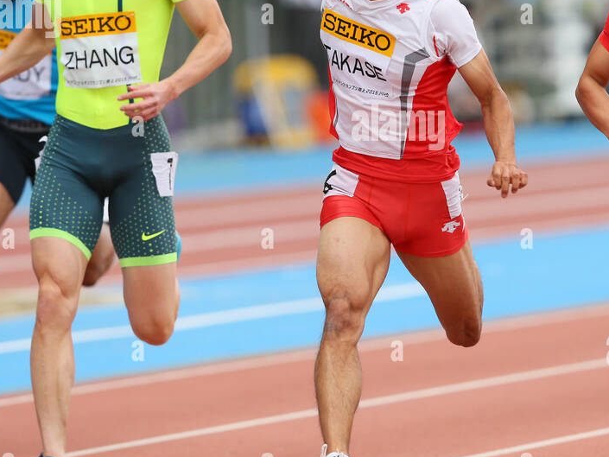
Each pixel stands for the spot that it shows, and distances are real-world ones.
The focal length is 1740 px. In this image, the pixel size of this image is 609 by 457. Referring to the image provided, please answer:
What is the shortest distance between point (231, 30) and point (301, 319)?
10533 millimetres

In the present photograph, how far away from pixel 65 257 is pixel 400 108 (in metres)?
1.44

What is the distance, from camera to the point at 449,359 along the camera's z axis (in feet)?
34.3

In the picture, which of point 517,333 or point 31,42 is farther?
point 517,333

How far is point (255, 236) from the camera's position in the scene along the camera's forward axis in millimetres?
15895

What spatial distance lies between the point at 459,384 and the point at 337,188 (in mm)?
3031

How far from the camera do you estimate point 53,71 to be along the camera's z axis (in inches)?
337

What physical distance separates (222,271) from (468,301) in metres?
7.11

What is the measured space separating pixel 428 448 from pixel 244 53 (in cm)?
1536

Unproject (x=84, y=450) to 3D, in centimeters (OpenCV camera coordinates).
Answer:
(-103, 104, 830)

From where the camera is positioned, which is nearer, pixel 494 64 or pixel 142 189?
pixel 142 189

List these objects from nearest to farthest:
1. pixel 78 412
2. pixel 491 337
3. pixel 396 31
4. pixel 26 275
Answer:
pixel 396 31 < pixel 78 412 < pixel 491 337 < pixel 26 275

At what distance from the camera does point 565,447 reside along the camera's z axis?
26.4ft

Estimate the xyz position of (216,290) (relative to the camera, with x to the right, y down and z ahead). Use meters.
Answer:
(-0.66, 0.47, 13.20)

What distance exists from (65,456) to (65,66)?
1.58 meters

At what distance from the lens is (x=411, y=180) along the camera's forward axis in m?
6.89

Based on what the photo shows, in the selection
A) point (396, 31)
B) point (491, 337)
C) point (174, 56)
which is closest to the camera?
point (396, 31)

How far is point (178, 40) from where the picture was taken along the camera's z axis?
21.4m

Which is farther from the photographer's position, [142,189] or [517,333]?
[517,333]

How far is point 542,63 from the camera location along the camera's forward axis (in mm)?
22850

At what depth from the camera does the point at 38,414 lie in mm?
6880

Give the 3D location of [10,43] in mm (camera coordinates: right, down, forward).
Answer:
(-1320, -832, 7902)

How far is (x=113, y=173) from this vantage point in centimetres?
710
